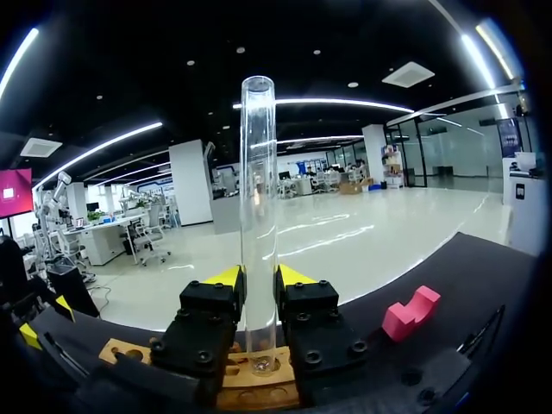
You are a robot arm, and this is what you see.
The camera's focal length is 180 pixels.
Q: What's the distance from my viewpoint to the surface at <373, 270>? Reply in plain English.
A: The surface at <373, 270> lies at roughly 1.48m from the camera.
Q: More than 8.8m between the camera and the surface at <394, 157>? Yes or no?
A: No.
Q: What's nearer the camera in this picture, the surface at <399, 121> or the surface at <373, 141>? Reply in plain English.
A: In the comparison between the surface at <399, 121> and the surface at <373, 141>, the closer to the camera is the surface at <399, 121>.
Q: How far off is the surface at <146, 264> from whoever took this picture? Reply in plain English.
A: From the viewpoint of this photo, the surface at <146, 264> is 2.35m away.
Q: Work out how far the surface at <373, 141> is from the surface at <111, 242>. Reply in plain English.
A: Taking depth into account, the surface at <373, 141> and the surface at <111, 242> are 7.60m apart.
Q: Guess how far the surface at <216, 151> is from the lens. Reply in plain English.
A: The surface at <216, 151> lies at roughly 5.37m from the camera.
